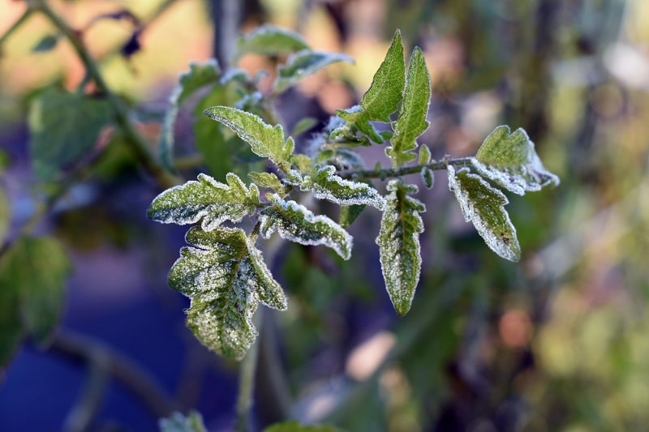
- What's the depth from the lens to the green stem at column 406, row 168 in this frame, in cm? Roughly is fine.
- around 31 cm
